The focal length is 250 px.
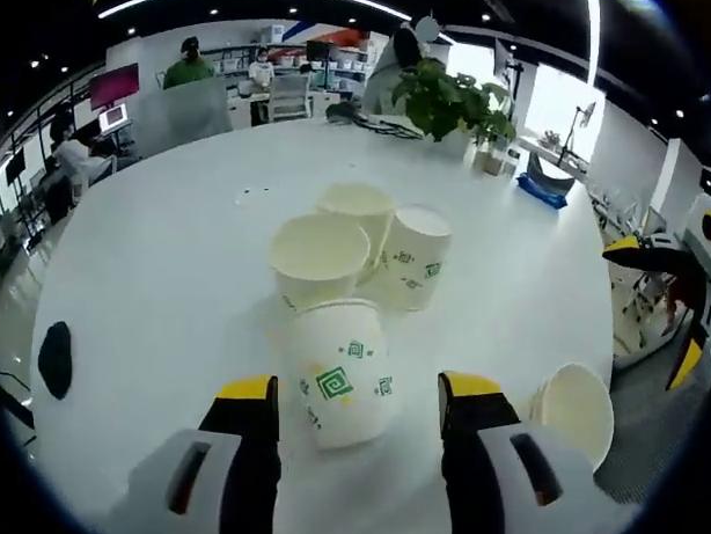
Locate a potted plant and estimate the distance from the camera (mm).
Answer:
[451,101], 483 mm

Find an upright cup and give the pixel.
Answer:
(319, 258)

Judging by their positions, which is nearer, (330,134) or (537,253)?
(537,253)

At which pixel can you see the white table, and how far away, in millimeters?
[155,286], 212 millimeters

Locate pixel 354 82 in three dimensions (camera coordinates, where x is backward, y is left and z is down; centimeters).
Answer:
(-418.9, 2.0, -395.1)

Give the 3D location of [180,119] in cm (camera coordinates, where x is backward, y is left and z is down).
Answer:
(-72.2, 77.5, -64.1)

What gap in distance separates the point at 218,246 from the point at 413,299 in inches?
9.40

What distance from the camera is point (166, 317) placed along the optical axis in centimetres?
18.8

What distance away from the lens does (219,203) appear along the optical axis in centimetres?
34.7

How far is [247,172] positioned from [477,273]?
0.457 m

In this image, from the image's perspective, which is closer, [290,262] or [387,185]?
[290,262]

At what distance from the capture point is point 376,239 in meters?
0.203

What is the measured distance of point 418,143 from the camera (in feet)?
2.438

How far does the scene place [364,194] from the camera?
0.216 m

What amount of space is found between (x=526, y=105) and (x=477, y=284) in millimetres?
5730

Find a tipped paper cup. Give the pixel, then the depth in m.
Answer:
(343, 373), 0.121 m

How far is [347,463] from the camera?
0.417 feet

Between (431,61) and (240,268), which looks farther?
(431,61)

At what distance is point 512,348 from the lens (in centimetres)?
20.4

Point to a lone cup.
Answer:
[576,408]

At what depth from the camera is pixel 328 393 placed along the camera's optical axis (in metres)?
0.113

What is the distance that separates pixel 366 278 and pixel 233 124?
2.618 metres
